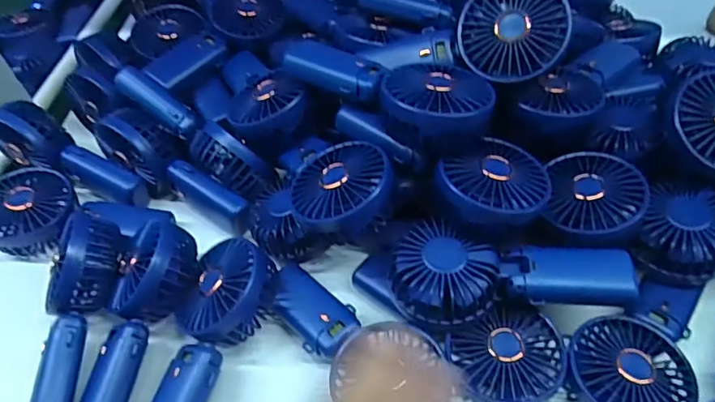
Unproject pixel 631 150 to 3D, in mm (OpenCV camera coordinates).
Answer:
(240, -44, 455)

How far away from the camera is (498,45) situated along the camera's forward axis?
1.377ft

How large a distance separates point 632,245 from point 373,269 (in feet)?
0.723

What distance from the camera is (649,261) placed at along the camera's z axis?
42.8 centimetres

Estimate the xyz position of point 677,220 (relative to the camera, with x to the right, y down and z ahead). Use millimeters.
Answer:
(259, 16, 420)

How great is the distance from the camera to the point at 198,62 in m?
0.572

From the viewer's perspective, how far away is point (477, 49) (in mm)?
429

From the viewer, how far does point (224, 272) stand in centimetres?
41.7

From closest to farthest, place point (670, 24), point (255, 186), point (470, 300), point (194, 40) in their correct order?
point (470, 300) → point (255, 186) → point (194, 40) → point (670, 24)

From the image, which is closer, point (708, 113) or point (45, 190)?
point (708, 113)

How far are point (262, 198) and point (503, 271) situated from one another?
0.780 ft

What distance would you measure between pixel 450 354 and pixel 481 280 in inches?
2.78

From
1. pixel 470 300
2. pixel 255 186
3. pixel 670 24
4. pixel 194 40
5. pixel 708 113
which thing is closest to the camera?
pixel 470 300

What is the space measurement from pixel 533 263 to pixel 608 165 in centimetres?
11.5

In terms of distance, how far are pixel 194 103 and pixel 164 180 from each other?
0.103 metres

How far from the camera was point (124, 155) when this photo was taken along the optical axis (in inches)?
20.50

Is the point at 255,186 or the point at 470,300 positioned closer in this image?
the point at 470,300

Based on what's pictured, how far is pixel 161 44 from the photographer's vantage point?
0.629 metres

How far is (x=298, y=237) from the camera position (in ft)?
1.501

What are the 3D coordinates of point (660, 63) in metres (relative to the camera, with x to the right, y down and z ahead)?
(0.328, -0.149, 0.563)

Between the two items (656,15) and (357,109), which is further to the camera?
(656,15)

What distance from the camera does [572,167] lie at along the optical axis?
44.2 centimetres

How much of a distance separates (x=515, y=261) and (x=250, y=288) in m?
0.208
